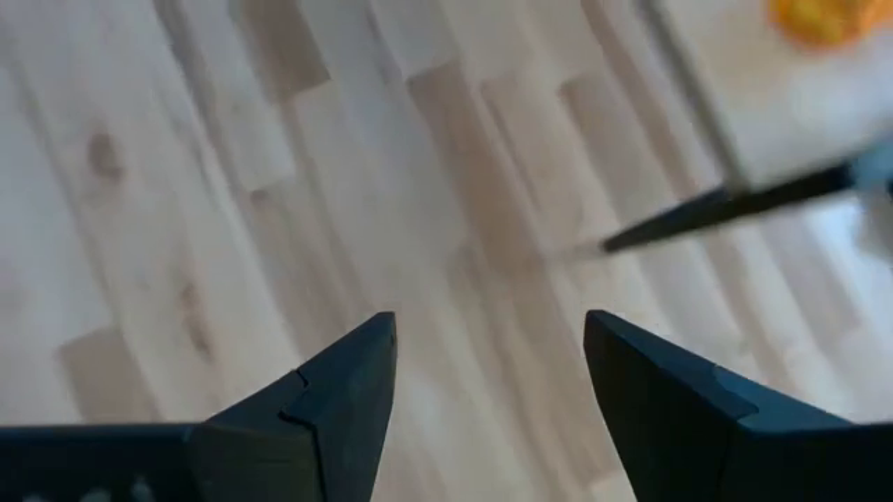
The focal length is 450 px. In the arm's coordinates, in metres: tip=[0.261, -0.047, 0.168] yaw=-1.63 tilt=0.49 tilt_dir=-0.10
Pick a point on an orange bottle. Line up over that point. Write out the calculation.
Orange bottle: pixel (823, 23)
Where the gripper would land: (466, 319)
Offset right in the picture ≈ 0.114 m
Offset up in the picture ≈ 0.102 m
Picture right, in the arm's axes = (cos(yaw), sin(yaw)) = (cos(-1.63), sin(-1.63)) = (-0.059, -0.998)
Picture up, in the arm's axes = (-sin(yaw), cos(yaw)) = (0.998, -0.059)
Move = offset right × picture right + offset up × picture up = 0.114 × (-0.059, -0.998) + 0.102 × (0.998, -0.059) = (0.095, -0.120) m
New position = tip + move = (0.261, -0.047) + (0.095, -0.120) = (0.356, -0.167) m
Distance to move = √(0.095² + (-0.120)²) = 0.153 m
Lined up to begin with (within 0.02 m)? 0.153 ≥ 0.02, so no
